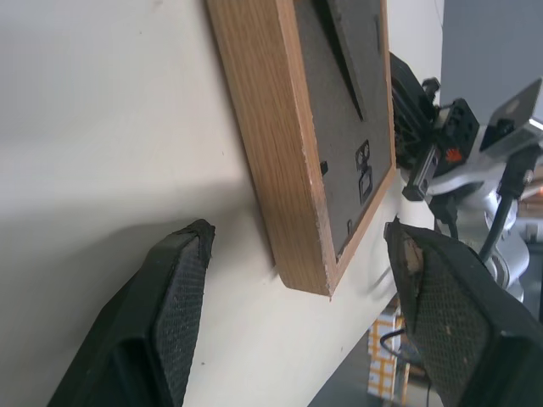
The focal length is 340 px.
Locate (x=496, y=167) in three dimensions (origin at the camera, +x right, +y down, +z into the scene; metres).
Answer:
(0.148, -0.025, 0.218)

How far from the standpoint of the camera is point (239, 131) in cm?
11.4

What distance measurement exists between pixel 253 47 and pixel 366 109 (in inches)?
3.25

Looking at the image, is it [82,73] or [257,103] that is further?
[257,103]

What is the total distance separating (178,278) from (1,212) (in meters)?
0.04

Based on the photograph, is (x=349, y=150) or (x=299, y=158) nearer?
(x=299, y=158)

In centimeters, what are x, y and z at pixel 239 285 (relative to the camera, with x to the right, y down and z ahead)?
(-1.2, 2.9, 12.1)

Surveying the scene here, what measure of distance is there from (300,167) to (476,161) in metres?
0.18

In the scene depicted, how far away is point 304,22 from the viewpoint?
9.6 cm

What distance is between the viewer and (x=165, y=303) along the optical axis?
6.8 centimetres

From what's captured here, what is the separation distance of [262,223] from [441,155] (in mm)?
165

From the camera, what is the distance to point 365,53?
0.474 ft

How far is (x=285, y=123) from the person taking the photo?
9.8 centimetres

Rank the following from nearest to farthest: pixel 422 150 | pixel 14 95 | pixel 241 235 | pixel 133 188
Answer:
pixel 14 95, pixel 133 188, pixel 241 235, pixel 422 150

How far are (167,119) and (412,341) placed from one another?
8.7 cm

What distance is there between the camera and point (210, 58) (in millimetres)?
100

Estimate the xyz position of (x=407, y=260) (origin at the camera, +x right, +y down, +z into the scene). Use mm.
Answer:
(35, 14, 87)

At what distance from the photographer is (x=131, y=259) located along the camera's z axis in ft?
0.27

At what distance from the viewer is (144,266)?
7.9cm

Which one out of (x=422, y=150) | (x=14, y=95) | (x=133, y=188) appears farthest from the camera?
(x=422, y=150)

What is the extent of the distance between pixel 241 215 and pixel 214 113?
37 mm

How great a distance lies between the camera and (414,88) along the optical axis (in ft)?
0.75
